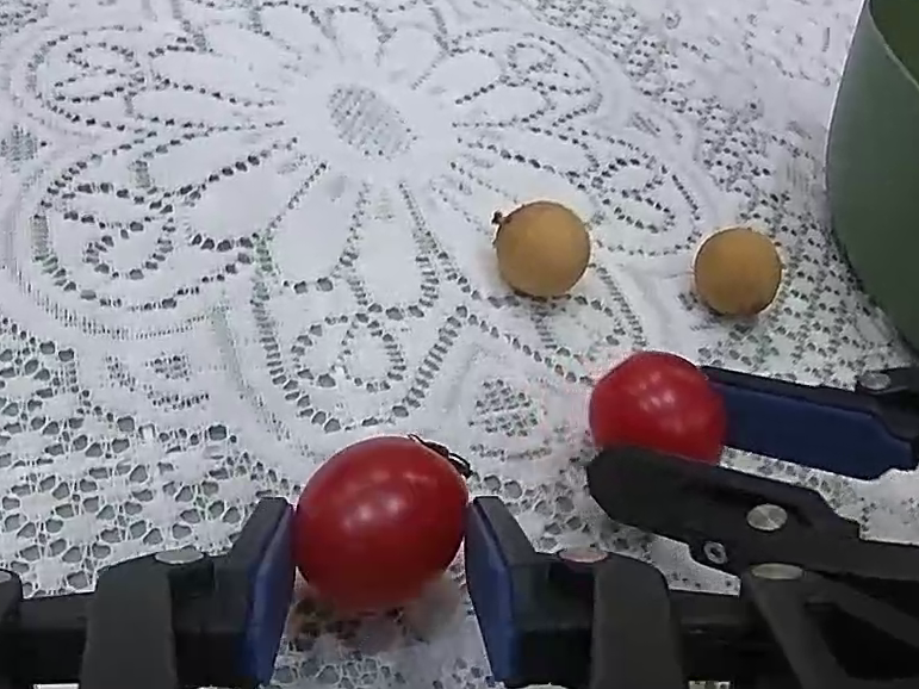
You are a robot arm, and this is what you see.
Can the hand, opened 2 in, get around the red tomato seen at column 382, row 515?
yep
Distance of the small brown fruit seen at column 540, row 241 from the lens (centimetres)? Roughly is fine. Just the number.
23
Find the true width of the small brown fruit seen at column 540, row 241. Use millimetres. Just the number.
26
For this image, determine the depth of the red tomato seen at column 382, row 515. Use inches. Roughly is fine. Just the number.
6
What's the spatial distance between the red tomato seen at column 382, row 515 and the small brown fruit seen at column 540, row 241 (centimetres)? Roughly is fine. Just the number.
11
